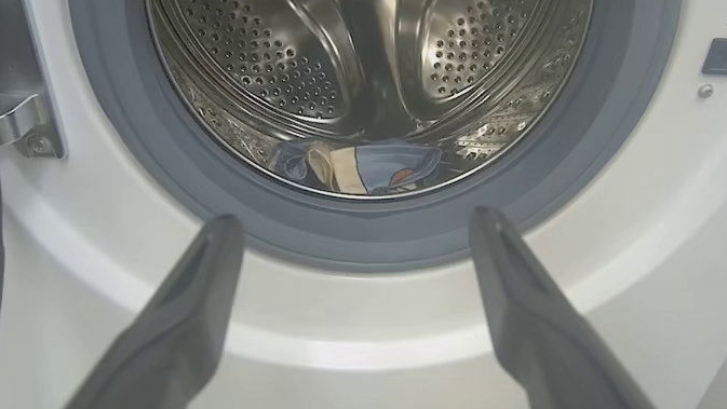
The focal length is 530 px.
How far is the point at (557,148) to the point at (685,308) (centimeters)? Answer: 16.4 centimeters
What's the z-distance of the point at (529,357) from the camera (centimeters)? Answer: 7.7 centimeters
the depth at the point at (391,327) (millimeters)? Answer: 405 millimeters
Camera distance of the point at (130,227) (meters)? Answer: 0.343 meters
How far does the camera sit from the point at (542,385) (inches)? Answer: 2.9 inches
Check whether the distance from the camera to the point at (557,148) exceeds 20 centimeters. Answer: yes
